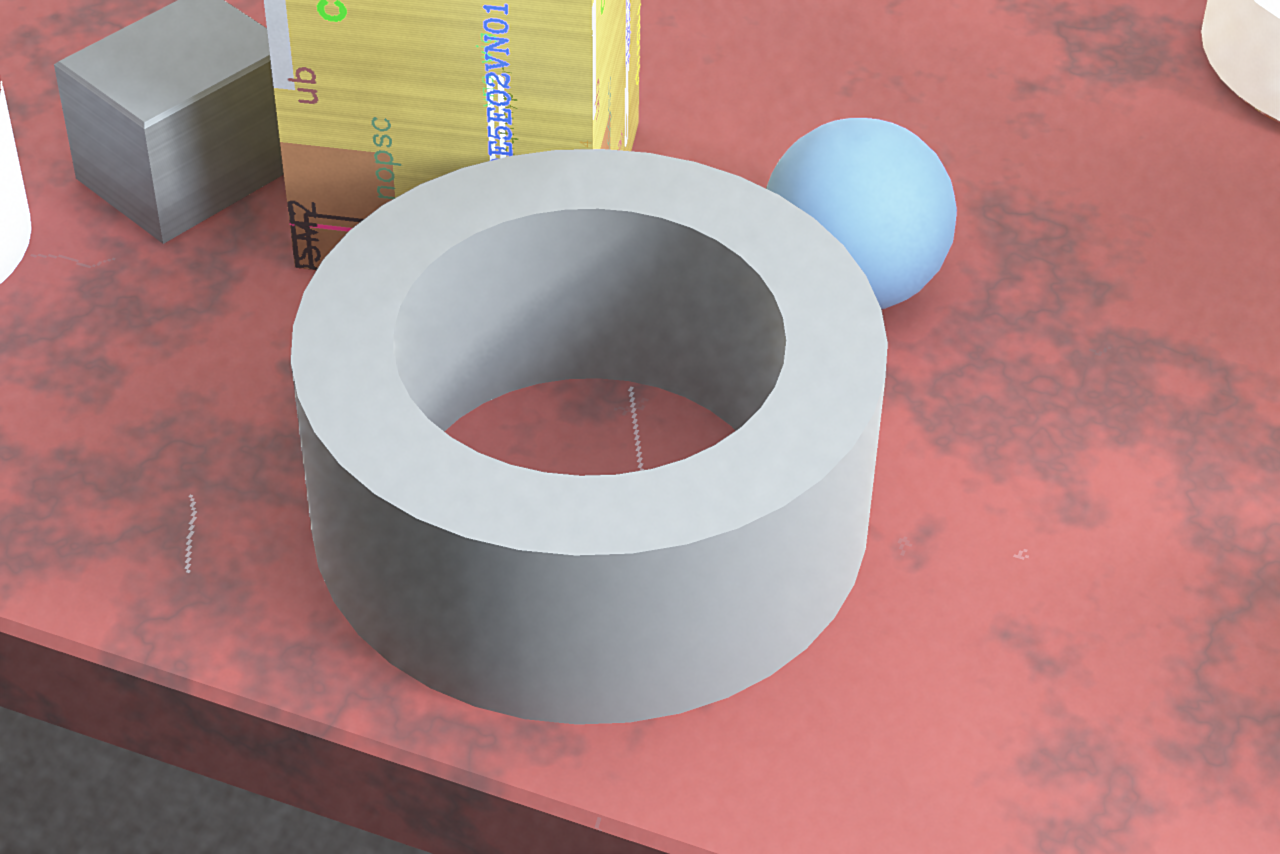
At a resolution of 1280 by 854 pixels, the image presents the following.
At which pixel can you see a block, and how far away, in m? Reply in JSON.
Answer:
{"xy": [174, 115], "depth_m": 0.543}

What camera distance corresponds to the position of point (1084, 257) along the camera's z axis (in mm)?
564

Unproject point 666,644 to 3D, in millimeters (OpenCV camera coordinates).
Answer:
(5, 40, 452)

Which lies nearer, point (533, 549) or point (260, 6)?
point (533, 549)

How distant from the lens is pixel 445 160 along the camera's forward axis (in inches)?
20.78

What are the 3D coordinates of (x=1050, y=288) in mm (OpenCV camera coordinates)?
(93, -32, 556)

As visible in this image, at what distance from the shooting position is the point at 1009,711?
469mm

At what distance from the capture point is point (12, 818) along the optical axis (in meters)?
1.30

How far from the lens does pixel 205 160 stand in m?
0.56

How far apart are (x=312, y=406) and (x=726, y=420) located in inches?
4.08

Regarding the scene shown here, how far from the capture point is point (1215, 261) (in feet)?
1.85

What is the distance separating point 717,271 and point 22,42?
0.22 metres

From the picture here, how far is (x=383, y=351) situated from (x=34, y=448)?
0.308ft

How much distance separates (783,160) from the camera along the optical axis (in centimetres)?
53.4

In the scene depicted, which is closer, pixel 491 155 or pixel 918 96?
pixel 491 155

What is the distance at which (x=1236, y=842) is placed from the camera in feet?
1.47

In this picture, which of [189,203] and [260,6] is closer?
[189,203]

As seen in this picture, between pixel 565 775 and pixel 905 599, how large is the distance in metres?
0.08
